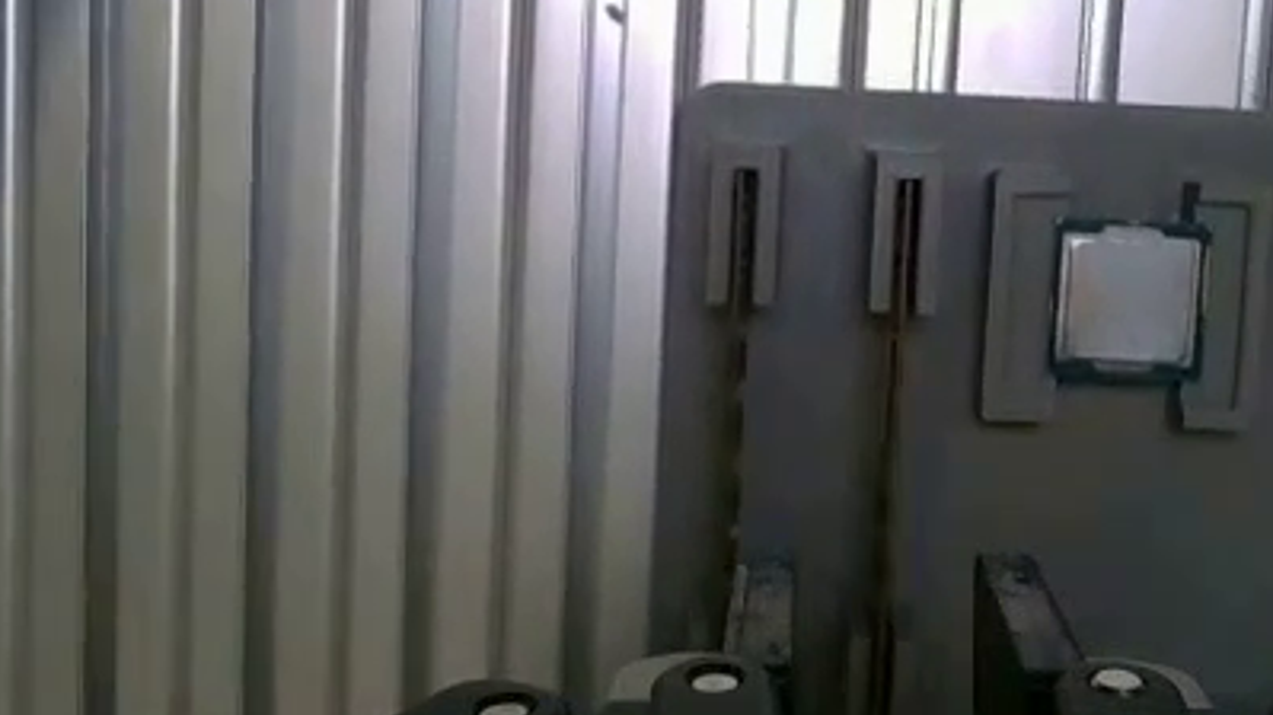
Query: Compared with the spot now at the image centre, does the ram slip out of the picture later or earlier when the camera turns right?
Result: later
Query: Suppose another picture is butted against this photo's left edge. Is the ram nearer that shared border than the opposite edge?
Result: no
